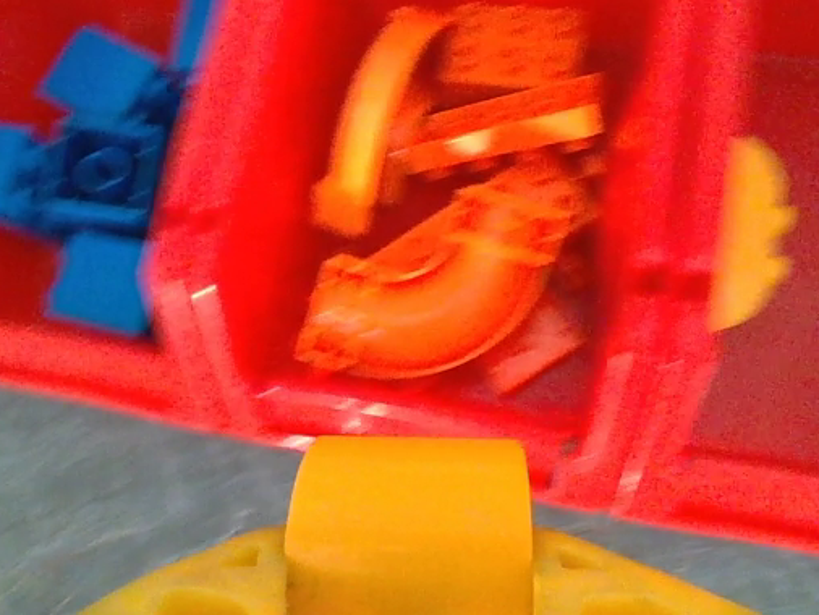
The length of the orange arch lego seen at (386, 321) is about nine centimetres.
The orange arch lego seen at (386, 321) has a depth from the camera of nineteen centimetres.
